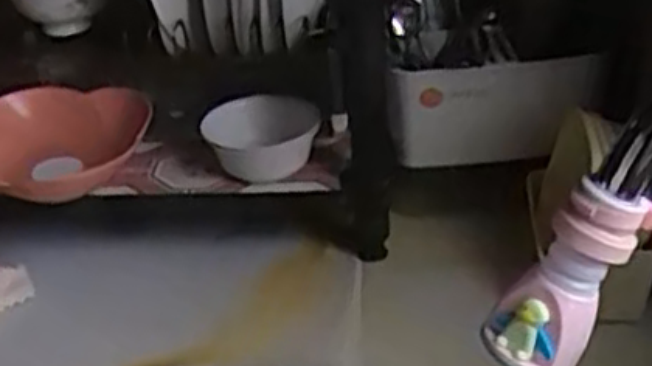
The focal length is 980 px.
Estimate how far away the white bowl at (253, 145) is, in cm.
92.3
